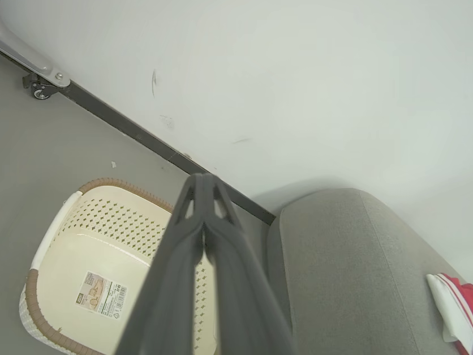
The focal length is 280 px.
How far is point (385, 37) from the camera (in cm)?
50.3
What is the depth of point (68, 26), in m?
0.553
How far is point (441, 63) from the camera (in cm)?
52.0
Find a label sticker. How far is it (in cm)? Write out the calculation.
Pixel: (101, 296)
Endpoints: (80, 287), (123, 303)
Apparent span = sqrt((123 - 80)^2 + (303 - 287)^2) = 46 px
True span: about 7.9 cm
Distance = focal length * true span / apparent span = 280 * 7.9 / 46 = 48.1 cm
